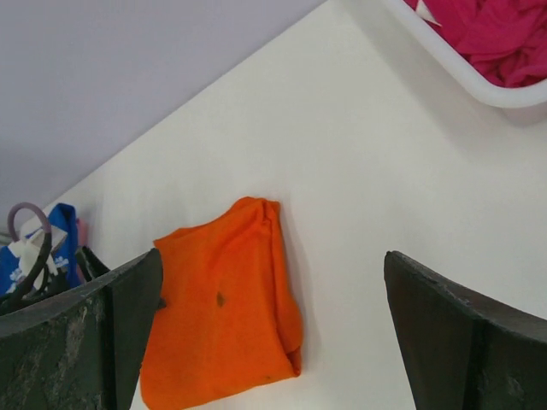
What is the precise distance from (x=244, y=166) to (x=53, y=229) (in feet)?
0.842

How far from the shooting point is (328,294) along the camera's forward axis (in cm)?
38.1

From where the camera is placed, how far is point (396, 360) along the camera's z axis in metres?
0.323

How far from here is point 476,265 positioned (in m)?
0.313

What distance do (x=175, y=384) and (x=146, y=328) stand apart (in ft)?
1.175

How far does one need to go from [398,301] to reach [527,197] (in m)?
0.252

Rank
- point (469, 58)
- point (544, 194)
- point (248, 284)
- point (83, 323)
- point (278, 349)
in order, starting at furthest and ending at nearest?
point (248, 284)
point (278, 349)
point (469, 58)
point (544, 194)
point (83, 323)

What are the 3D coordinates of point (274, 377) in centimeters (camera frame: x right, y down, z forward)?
(0.1, 17.3, 36.6)

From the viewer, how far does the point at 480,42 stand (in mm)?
322

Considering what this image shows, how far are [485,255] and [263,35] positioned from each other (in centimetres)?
45.2

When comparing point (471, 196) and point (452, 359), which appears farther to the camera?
point (471, 196)

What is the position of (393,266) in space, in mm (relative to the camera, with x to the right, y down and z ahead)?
(45, 23, 138)

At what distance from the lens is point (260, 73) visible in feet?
1.869

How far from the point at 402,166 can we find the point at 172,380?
363mm

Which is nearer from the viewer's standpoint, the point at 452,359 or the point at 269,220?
the point at 452,359

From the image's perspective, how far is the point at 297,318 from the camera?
38.3 cm

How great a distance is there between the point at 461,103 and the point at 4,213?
3.033 ft

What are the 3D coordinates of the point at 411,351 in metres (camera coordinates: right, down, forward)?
(0.045, 0.047, 0.117)

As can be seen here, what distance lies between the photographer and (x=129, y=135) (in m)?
0.702

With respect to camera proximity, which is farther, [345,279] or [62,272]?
[62,272]

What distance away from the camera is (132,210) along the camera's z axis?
63.8cm

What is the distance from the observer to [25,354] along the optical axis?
0.224 feet

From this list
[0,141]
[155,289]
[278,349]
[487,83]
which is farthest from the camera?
[0,141]
